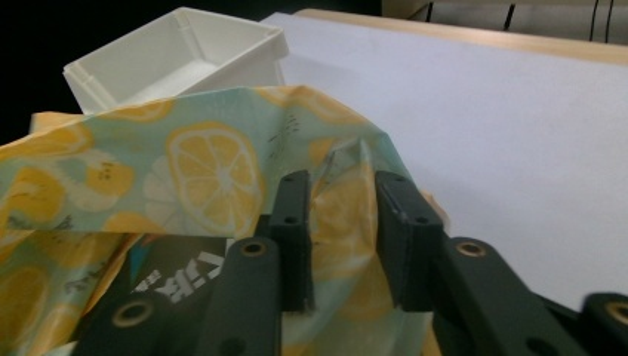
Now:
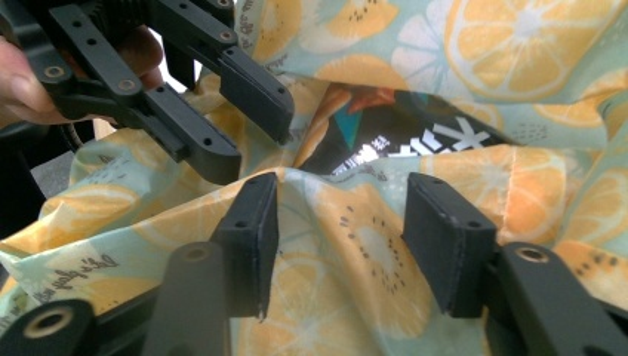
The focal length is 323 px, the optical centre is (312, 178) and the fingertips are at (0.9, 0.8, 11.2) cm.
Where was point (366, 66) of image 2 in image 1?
[132, 219]
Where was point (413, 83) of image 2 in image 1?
[169, 229]
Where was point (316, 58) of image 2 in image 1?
[96, 216]
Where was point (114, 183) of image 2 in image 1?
out of view
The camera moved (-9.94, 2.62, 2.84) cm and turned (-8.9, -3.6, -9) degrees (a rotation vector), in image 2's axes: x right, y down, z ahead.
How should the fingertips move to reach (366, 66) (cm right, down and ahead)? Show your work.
Same point in image 1: (132, 219)
Lens distortion: small
Without the rotation = (132, 219) rotated by (8.9, 3.6, 9) degrees = (158, 142)
Parallax in x = 158 - 366 = -208 px
Pixels from centre = 158 - 312 = -154 px
Depth = (focal length × move right - pixels from centre × move ahead) / parallax = (323 × (-9.94) - (-154) × 2.84) / (-208) = (-3210.62 - (-437.36)) / (-208) = -2773.26 / (-208) = 13.3 cm
Right of the camera = (x - centre x) × depth / focal length = (366 - 312) × 13.3 / 323 = 2.2 cm
Down from the camera = (y - centre y) × depth / focal length = (66 - 178) × 13.3 / 323 = -4.6 cm
From the fingertips = (right, down, depth) - fingertips = (2.2, -4.6, 13.3) - (0.9, 0.8, 11.2) = (1.3, -5.4, 2.1) cm
Would the fingertips close on that exact spot? no
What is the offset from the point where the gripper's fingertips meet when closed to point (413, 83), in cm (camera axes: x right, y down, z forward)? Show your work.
Same point in image 1: (169, 229)
Lens distortion: small
Without the rotation = (169, 229) rotated by (8.9, 3.6, 9) degrees = (191, 157)
Parallax in x = 191 - 413 = -222 px
Pixels from centre = 191 - 312 = -121 px
Depth = (focal length × move right - pixels from centre × move ahead) / parallax = (323 × (-9.94) - (-121) × 2.84) / (-222) = (-3210.62 - (-343.64)) / (-222) = -2866.98 / (-222) = 12.9 cm
Right of the camera = (x - centre x) × depth / focal length = (413 - 312) × 12.9 / 323 = 4.0 cm
Down from the camera = (y - centre y) × depth / focal length = (83 - 178) × 12.9 / 323 = -3.8 cm
From the fingertips = (right, down, depth) - fingertips = (4.0, -3.8, 12.9) - (0.9, 0.8, 11.2) = (3.1, -4.6, 1.7) cm
Would the fingertips close on that exact spot? no
